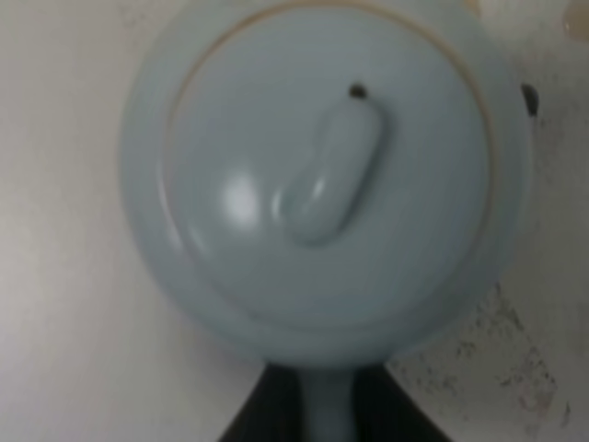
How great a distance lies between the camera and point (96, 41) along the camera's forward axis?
16.4 centimetres

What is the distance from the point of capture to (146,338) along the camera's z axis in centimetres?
17.3

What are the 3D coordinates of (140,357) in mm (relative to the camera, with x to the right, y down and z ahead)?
(-47, 41, 173)

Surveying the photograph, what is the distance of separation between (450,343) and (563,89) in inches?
3.46

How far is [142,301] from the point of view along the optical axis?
17.2cm

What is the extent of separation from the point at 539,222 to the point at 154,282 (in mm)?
122

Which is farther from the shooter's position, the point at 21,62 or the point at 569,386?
the point at 569,386

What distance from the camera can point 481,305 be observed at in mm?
180

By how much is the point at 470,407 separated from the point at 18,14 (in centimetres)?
18.4

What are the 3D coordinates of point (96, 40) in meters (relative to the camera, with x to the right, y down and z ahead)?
(-0.058, -0.054, 0.164)

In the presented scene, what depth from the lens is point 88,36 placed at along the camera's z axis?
0.538 ft

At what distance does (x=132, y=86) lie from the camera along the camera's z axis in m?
0.158

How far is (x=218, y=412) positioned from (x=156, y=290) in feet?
0.144

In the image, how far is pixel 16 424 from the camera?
0.170 metres

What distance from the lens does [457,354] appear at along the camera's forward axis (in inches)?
7.11

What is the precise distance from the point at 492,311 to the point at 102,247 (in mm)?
125

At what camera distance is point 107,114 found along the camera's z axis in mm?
166

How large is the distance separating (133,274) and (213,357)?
36 mm

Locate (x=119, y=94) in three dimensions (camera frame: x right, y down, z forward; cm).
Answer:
(-5.1, -3.9, 16.5)
